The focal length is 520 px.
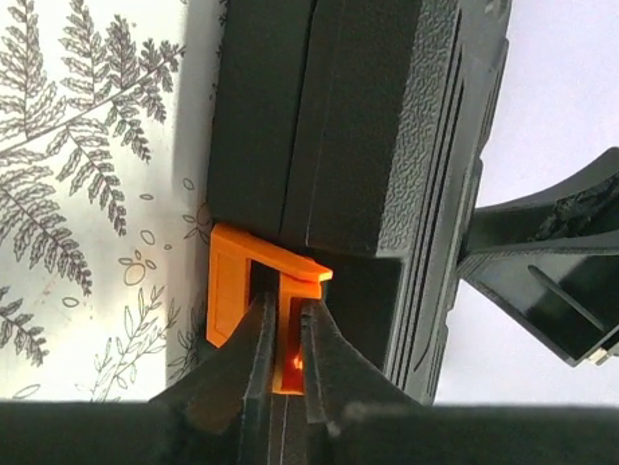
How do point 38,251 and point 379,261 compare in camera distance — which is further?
point 379,261

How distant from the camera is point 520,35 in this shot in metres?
0.658

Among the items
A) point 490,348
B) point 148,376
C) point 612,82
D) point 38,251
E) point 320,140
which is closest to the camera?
point 38,251

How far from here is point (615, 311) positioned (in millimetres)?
248

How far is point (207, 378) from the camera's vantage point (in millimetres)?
85

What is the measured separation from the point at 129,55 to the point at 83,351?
0.252 feet

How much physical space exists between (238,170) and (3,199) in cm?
6.5

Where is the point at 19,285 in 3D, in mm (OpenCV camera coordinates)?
(-64, 12, 114)

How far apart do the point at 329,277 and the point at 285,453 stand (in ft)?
0.224

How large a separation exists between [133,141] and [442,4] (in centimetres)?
8.6

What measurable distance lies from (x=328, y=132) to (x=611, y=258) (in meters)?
0.180

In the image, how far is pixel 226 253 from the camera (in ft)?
0.515

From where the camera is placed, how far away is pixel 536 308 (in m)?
0.257

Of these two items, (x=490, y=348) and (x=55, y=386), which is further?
(x=490, y=348)

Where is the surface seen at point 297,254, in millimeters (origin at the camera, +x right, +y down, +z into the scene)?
(-3, 6, 148)

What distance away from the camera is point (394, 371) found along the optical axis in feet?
0.542

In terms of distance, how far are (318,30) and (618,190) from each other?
221 mm

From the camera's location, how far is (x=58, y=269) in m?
0.122

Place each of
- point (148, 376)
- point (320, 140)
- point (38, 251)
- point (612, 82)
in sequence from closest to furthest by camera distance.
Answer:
point (38, 251)
point (320, 140)
point (148, 376)
point (612, 82)

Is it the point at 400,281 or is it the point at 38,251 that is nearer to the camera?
the point at 38,251

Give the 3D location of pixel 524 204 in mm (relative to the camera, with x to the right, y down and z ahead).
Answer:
(114, -15, 279)

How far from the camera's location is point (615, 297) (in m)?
0.248

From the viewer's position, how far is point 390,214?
0.455 feet
